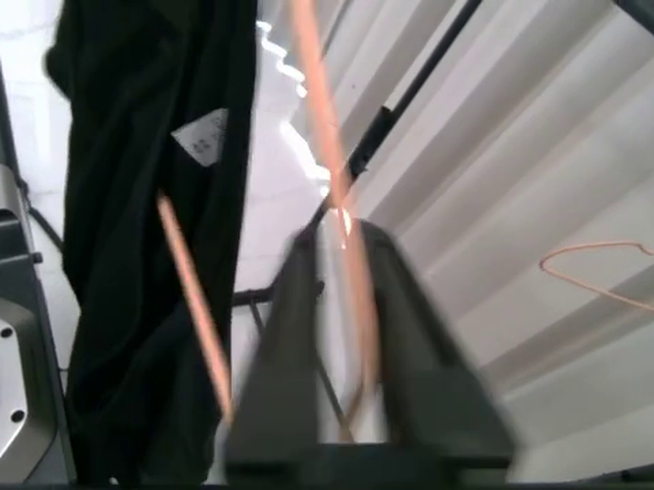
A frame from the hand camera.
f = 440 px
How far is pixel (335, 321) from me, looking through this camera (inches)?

54.8 inches.

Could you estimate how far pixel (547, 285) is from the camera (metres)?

1.060 metres.

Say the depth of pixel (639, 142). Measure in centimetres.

90.3 centimetres.

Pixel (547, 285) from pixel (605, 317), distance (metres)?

0.139 metres.

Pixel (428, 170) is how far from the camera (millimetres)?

1385 millimetres.

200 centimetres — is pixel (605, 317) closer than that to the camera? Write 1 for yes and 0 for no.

1

